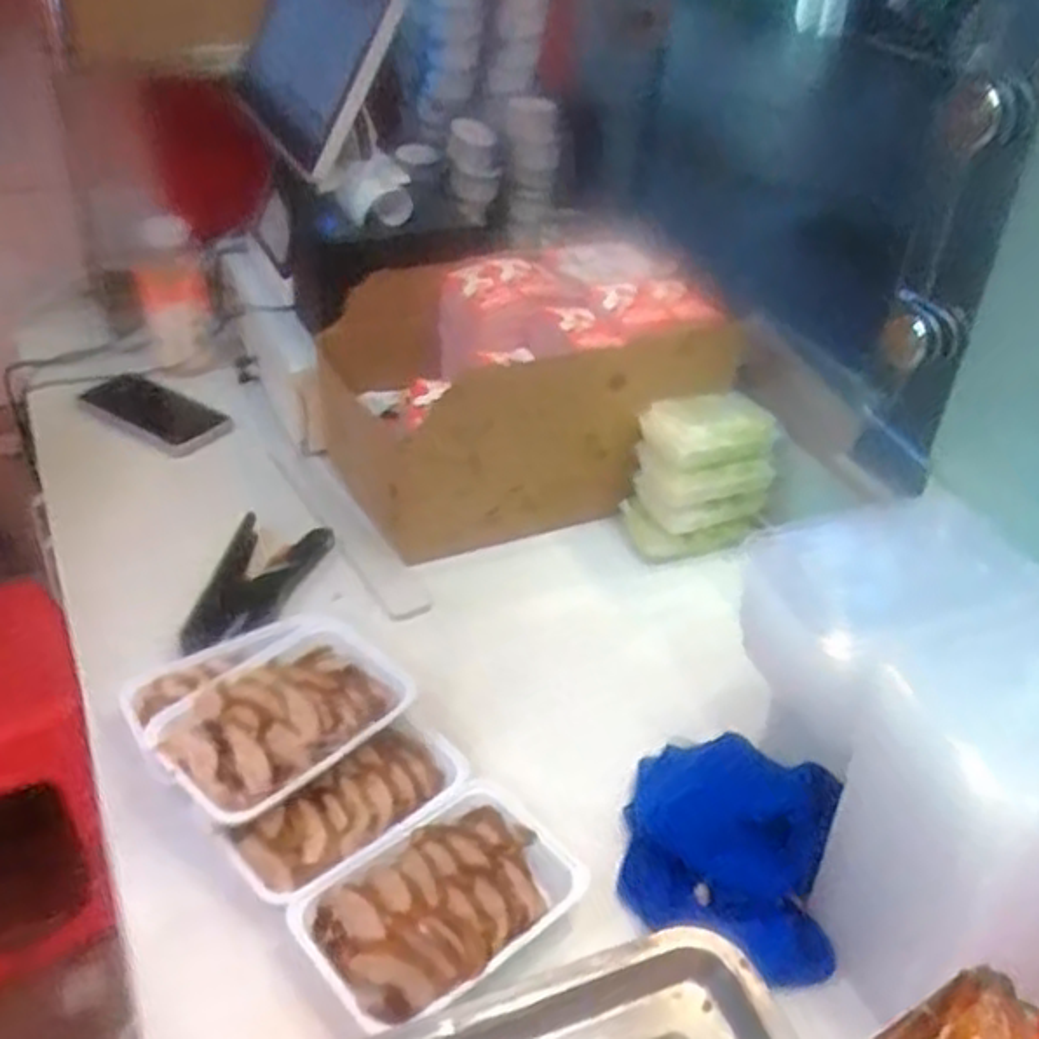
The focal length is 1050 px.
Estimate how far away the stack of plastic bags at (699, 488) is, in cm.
94.1
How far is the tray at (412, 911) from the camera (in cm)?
64.8
